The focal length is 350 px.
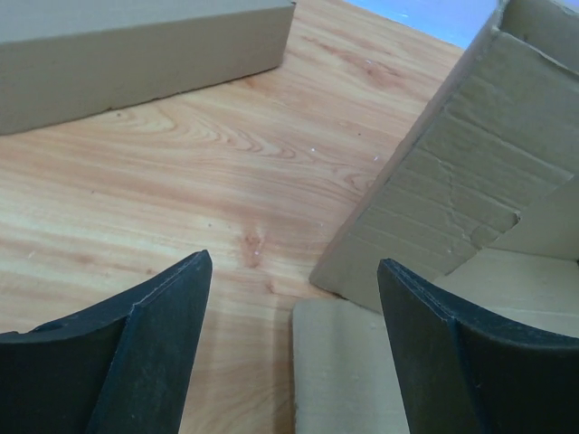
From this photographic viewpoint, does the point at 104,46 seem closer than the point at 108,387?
No

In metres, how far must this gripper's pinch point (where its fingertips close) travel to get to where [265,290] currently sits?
0.091

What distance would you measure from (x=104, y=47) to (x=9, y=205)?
11.9cm

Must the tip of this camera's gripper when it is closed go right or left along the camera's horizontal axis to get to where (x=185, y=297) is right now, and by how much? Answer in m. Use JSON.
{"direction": "left", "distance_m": 0.036}

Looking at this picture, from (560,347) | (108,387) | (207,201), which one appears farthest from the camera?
(207,201)

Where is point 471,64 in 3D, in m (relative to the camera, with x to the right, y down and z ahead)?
(0.060, -0.053, 0.119)

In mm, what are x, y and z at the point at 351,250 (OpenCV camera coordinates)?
(32, 18, 203)

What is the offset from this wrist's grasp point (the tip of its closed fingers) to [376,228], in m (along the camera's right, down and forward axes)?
(0.043, -0.014, 0.035)

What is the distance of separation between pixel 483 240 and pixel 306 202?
14.2 centimetres

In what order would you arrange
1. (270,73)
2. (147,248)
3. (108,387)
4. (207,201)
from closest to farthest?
(108,387), (147,248), (207,201), (270,73)

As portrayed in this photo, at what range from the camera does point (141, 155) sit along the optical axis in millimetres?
260

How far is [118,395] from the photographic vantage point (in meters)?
0.075

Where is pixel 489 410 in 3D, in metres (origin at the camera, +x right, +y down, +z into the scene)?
(0.037, 0.036, 0.066)

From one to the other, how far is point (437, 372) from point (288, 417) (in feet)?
0.452

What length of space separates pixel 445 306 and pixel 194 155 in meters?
0.229

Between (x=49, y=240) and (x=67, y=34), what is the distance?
0.128 m

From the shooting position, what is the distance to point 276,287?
23.7 cm

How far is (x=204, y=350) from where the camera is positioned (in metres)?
0.203

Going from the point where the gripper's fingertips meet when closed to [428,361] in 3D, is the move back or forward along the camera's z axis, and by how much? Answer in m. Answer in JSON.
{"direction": "back", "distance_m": 0.055}

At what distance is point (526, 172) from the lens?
5.52 inches

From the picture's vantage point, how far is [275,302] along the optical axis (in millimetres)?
232

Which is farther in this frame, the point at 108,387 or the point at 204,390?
the point at 204,390

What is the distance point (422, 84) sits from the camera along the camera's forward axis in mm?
440

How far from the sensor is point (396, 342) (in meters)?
0.123

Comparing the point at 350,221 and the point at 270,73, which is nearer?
the point at 350,221

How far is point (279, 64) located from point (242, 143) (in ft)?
0.385

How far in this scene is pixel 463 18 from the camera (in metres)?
0.521
